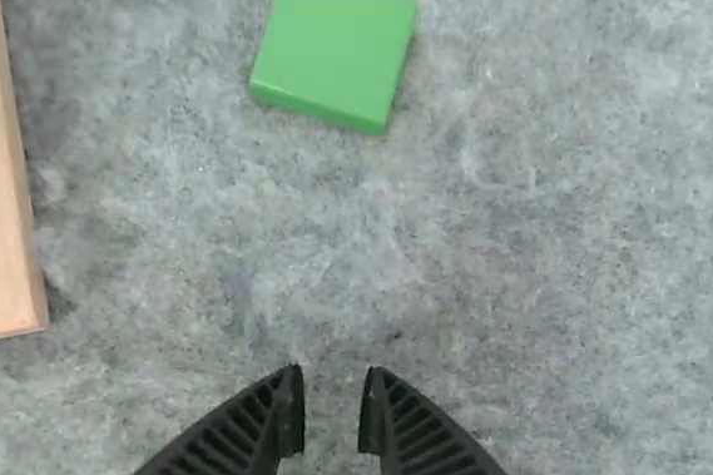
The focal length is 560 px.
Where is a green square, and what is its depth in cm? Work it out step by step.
Pixel: (335, 50)
Edges: (264, 28), (402, 68)
Span in pixels = √((402 - 264)² + (68 - 28)²) = 144 px
True span ≈ 3.6 cm
Depth = focal length × true span / span in pixels = 560 × 3.6 / 144 = 14.0 cm
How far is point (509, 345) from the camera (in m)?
0.154
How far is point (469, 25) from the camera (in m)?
0.160
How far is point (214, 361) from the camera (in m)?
0.141
